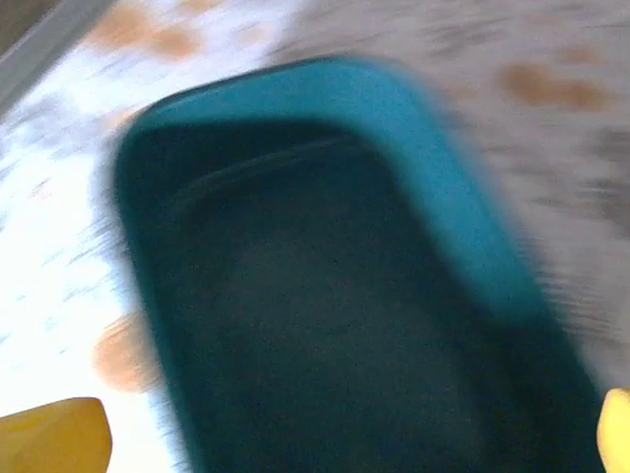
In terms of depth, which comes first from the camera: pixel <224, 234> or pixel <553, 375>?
pixel <553, 375>
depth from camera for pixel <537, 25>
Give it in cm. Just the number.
37.1
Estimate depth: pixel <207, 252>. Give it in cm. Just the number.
27.9
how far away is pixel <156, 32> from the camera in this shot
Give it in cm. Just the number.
34.1
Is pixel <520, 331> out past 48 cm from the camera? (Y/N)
N.
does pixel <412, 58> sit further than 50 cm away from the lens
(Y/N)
N.
